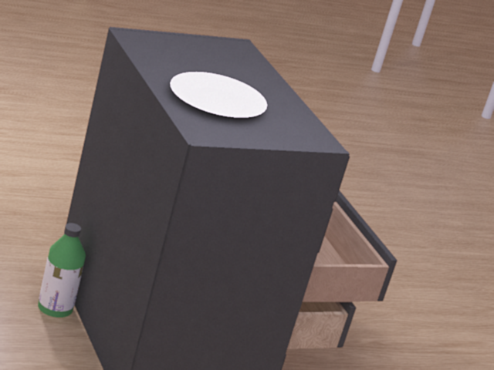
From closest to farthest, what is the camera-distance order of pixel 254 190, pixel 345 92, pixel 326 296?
pixel 254 190, pixel 326 296, pixel 345 92

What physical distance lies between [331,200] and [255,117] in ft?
0.629

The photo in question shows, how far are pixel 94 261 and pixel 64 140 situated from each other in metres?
0.773

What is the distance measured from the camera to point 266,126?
7.312 ft

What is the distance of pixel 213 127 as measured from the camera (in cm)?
217.2

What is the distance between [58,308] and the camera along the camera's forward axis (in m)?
2.513

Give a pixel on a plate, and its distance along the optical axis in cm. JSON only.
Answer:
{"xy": [218, 94], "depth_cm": 229.0}

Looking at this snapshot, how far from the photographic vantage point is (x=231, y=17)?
13.991 feet

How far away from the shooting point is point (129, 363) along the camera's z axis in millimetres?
2295

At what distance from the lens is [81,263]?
248.7 cm

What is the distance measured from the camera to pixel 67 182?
9.869 ft

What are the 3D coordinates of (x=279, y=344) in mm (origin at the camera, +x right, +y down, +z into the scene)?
(59, 290, 2382)

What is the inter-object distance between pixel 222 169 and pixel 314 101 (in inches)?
67.10

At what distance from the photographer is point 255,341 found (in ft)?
7.726

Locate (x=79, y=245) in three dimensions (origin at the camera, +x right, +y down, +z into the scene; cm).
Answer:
(-31.5, 11.4, 248.2)

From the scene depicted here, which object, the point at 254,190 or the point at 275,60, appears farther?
the point at 275,60

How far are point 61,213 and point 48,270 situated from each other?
0.398 metres

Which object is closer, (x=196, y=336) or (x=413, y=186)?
(x=196, y=336)
